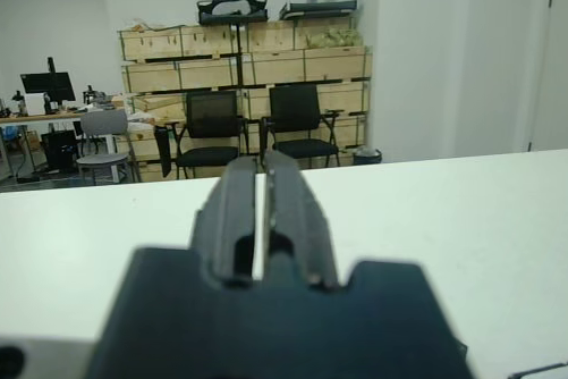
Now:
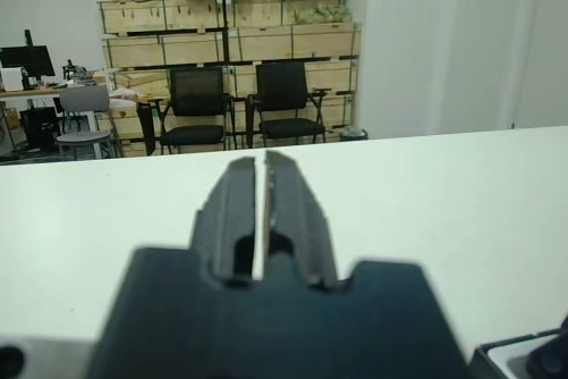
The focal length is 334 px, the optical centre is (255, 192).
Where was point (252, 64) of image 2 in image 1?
[265, 87]
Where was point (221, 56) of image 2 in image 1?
[235, 80]
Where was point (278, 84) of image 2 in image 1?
[291, 106]
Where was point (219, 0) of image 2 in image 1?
[233, 27]
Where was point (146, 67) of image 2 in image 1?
[163, 91]
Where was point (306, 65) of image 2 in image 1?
[318, 87]
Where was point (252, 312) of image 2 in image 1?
on the gripper
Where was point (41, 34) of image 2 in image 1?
[62, 61]
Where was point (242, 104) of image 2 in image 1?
[255, 126]
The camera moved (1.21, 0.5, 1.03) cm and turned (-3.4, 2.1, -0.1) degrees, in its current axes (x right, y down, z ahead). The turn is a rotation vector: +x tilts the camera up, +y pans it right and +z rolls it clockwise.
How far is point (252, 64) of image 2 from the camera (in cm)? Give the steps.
Same point in image 1: (265, 87)
Lens distortion: small
Corrected for the turn = (265, 87) rotated by (3.4, -2.1, 0.1) degrees = (253, 65)
Shift in x = 253 - 252 = 1 px, too small to triangulate
Estimated depth: about 286.4 cm
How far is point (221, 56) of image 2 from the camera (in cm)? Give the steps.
Same point in image 1: (235, 80)
Lens distortion: small
Corrected for the turn = (235, 80) rotated by (3.4, -2.1, 0.1) degrees = (222, 57)
Shift in x = 222 - 221 = 1 px, too small to triangulate
Estimated depth: about 286.1 cm
